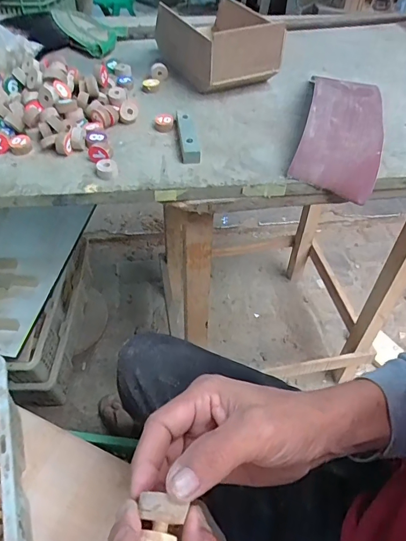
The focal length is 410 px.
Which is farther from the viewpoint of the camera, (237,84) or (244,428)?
(237,84)

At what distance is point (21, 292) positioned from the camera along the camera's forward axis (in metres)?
0.94

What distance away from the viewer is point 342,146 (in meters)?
0.49

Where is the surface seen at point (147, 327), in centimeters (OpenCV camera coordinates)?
(-16.8, 17.3, 124.6)

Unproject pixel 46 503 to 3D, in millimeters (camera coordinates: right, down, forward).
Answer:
(-248, 368, 646)

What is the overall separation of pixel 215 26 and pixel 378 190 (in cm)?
43.4

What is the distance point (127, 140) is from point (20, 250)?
60.2cm

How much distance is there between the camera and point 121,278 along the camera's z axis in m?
1.37

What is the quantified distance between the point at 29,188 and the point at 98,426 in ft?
2.54

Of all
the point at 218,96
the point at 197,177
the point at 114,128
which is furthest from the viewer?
the point at 218,96

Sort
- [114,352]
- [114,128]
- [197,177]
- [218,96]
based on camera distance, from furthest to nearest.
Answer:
[114,352], [218,96], [114,128], [197,177]

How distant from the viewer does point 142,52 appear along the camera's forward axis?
708 millimetres

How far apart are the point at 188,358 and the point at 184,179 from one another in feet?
0.78

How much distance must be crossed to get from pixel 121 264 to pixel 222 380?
1.18 metres

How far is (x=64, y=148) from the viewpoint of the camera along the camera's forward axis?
0.48 meters

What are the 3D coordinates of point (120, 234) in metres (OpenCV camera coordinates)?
(-0.298, -0.131, 1.477)

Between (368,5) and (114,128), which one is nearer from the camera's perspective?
(114,128)

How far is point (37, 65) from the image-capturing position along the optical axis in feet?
1.78

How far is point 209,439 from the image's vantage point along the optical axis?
22.6cm

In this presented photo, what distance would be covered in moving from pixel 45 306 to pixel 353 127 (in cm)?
73.7

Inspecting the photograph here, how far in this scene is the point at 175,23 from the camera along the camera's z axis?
614 mm

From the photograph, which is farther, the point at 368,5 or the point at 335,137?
the point at 368,5

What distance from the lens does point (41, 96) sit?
0.51 meters
